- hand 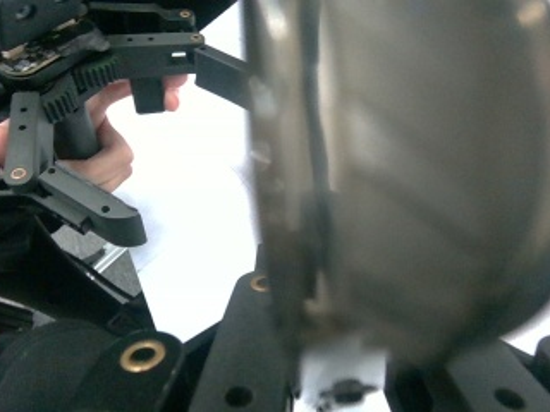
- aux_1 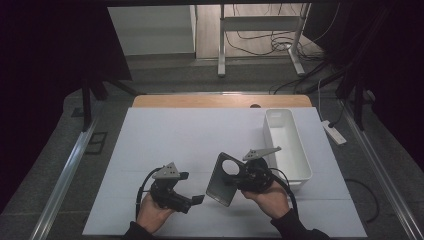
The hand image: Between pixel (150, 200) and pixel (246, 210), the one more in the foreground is pixel (246, 210).
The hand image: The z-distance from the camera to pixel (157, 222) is 31.1 cm.
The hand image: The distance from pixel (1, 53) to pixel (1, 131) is 3.3 cm.
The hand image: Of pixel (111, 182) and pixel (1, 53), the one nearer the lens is pixel (1, 53).
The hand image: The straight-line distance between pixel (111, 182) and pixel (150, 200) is 10.5 cm.
